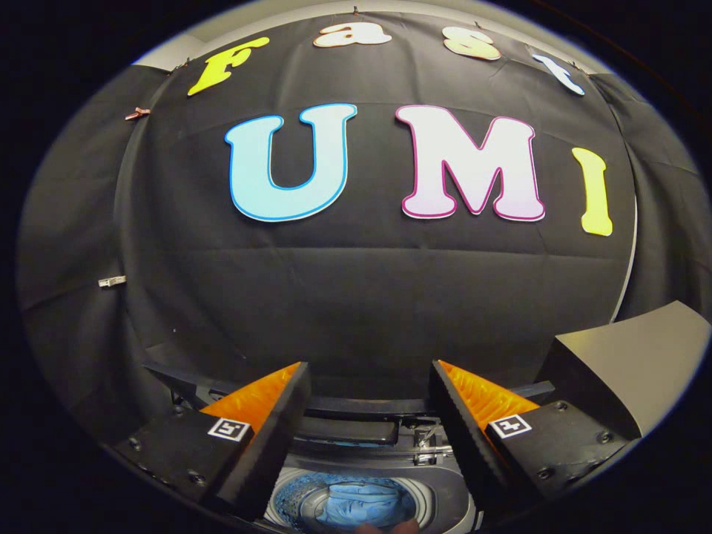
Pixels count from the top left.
Query: What's the z-distance of pixel (483,259) from the camera?
Result: Its depth is about 49.9 cm.
Query: What depth would a depth sensor at the camera report for pixel (258,308)?
Result: Around 55.9 cm.
Query: Pixel (509,291) from pixel (258,308), distance?
Result: Estimated: 61.9 cm.
Query: Guess how far pixel (480,156) is from the lens.
Result: Maybe 45.6 cm.
Query: If I'm looking through this camera, how far away is pixel (304,225)?
Result: About 51.6 cm from the camera.
Query: If I'm looking through this camera, how far away is pixel (233,313)?
Result: Looks like 56.9 cm.
